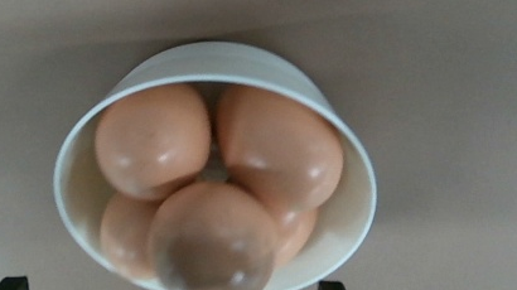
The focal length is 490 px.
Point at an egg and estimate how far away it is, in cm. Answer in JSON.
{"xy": [151, 135], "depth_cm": 16.2}
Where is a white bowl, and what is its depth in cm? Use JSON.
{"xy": [208, 66], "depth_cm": 16.1}
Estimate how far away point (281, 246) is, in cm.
19.5
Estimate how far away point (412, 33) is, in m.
0.187
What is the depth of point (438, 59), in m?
0.194
